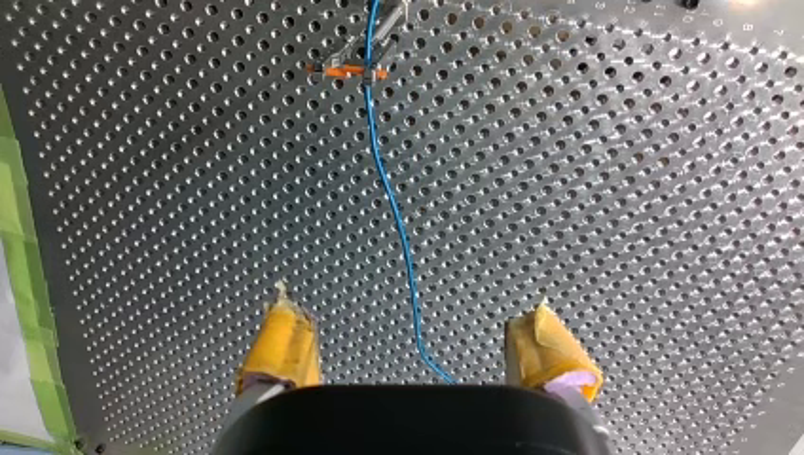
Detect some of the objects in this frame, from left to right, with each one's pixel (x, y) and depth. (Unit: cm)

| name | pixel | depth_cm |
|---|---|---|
| green tape | [18, 230] | 57.4 |
| small black object | [368, 419] | 8.0 |

